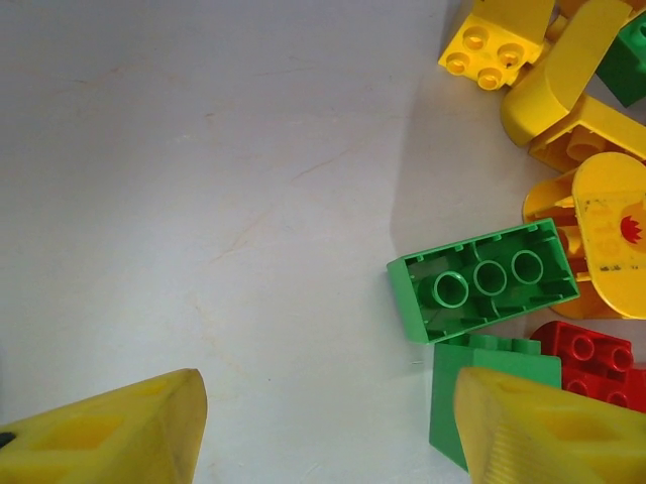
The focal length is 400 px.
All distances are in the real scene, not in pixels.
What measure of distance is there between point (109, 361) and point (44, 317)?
0.092 ft

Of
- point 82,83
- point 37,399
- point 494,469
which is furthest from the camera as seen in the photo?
point 82,83

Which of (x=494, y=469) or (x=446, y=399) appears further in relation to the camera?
(x=446, y=399)

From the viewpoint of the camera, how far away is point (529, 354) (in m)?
0.132

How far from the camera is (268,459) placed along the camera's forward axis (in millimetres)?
142

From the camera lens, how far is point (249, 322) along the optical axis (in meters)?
0.151

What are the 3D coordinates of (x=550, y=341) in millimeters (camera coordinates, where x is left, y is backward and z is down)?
(-86, -148, 38)

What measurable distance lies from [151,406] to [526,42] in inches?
7.10

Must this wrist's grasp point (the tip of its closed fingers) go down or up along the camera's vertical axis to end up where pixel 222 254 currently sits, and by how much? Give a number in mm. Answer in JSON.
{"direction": "up", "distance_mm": 30}

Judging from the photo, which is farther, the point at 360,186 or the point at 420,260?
the point at 360,186

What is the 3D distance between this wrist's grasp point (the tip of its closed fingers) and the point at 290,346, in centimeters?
5.9

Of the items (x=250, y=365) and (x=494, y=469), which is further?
(x=250, y=365)

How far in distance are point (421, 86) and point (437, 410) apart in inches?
5.48

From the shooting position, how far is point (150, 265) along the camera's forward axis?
15.0 centimetres

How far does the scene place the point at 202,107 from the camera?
0.165 m

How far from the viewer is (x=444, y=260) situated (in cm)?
15.6

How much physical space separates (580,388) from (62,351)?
18.6 cm

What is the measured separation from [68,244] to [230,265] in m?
0.060

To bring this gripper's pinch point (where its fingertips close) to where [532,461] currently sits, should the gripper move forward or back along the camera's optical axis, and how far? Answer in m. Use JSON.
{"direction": "back", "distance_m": 0.033}

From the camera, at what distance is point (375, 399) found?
0.151 m

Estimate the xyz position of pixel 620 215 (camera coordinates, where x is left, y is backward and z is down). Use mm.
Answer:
(-111, -147, -10)

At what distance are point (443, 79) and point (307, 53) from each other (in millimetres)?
64

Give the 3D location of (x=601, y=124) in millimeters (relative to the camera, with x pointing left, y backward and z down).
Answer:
(-109, -154, -46)

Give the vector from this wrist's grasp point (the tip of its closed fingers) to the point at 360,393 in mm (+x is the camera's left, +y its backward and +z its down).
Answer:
(-13, -58, 23)

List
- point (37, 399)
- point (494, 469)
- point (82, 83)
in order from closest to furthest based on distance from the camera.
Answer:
point (494, 469), point (37, 399), point (82, 83)

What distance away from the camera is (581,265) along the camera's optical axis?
0.499 feet

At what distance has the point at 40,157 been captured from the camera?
0.152 metres
